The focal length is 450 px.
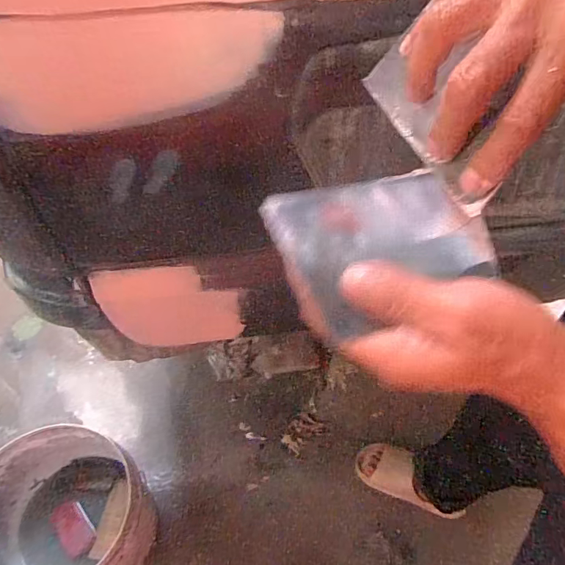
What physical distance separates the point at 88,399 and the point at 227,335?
0.723m

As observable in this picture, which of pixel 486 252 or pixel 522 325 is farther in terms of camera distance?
pixel 486 252

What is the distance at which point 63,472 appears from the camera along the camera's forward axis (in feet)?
3.315

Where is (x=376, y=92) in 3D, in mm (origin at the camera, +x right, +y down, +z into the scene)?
(63, -125, 303)

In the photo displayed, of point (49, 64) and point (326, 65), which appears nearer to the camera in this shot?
point (49, 64)

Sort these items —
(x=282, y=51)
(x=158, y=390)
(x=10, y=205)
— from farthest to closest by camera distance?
1. (x=158, y=390)
2. (x=10, y=205)
3. (x=282, y=51)

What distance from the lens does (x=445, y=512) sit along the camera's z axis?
1.009m

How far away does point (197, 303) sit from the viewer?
63.1 centimetres

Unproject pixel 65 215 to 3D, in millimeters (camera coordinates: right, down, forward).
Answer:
(-231, -71, 495)

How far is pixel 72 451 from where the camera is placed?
0.984m

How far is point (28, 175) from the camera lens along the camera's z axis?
45.3 centimetres

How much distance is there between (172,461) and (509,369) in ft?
3.648

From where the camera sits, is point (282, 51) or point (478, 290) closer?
point (478, 290)

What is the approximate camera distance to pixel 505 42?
20.1cm

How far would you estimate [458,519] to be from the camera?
1.024m

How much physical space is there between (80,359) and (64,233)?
0.937 metres

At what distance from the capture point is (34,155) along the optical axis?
0.438 metres

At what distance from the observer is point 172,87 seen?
0.397 meters

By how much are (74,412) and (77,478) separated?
24.2 centimetres

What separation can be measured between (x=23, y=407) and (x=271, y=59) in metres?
1.232

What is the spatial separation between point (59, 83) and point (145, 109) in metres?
0.067

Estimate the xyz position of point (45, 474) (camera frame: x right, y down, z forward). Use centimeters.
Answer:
(-51.8, 42.1, 98.6)

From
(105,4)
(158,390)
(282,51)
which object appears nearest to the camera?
(105,4)
